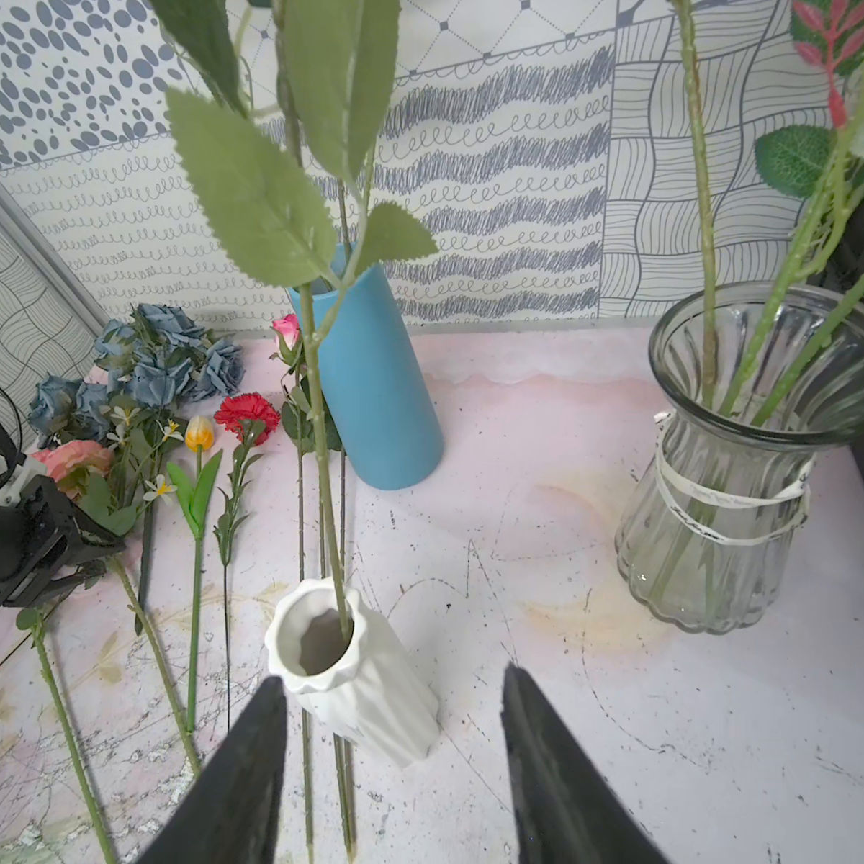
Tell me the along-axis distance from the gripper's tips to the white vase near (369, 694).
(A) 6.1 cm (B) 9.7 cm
(B)
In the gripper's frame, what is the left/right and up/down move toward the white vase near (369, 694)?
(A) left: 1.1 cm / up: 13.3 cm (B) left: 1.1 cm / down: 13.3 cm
(B)
